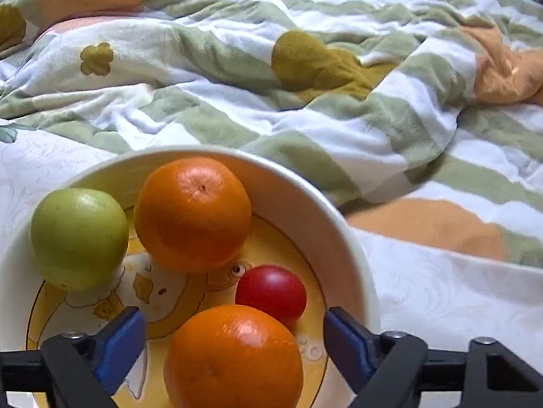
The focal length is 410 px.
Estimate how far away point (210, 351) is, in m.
0.15
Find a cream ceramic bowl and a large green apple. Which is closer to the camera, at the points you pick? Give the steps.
Cream ceramic bowl: at (285, 200), depth: about 21.5 cm
Large green apple: at (76, 227), depth: about 18.8 cm
Comparison: 18.8 < 21.5
Answer: large green apple
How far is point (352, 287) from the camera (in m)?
0.18
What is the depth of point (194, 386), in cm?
14.5
